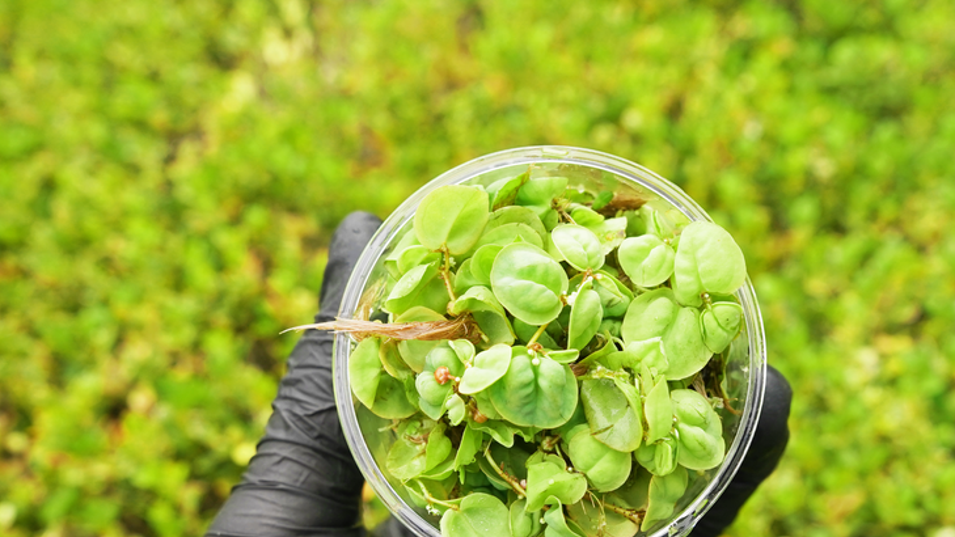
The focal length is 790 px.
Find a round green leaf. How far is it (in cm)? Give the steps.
Position in the image: (668, 330)
Edge pixels: (636, 297), (702, 367)
Size in the image = sqrt((702 - 636)^2 + (367 - 297)^2) = 96 px
Actual size: about 1.9 cm
Distance from the camera = focal length * actual size / size in the image = 790 * 1.9 / 96 = 15.6 cm
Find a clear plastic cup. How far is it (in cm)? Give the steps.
Position in the image: (735, 377)
Edge pixels: (363, 249), (743, 456)
Size in the image = sqrt((743 - 363)^2 + (456 - 249)^2) = 433 px
Actual size: about 10.4 cm
Distance from the camera = focal length * actual size / size in the image = 790 * 10.4 / 433 = 19.0 cm
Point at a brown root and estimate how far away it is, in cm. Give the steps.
Position in the image: (400, 329)
Edge pixels: (283, 329), (481, 330)
Size in the image = sqrt((481 - 283)^2 + (330 - 329)^2) = 198 px
Actual size: about 3.8 cm
Distance from the camera = focal length * actual size / size in the image = 790 * 3.8 / 198 = 15.2 cm
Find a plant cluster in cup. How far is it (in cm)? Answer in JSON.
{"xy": [549, 363], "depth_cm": 14.8}
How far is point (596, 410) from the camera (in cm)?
15.6
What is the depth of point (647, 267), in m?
0.16
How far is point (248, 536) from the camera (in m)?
0.22
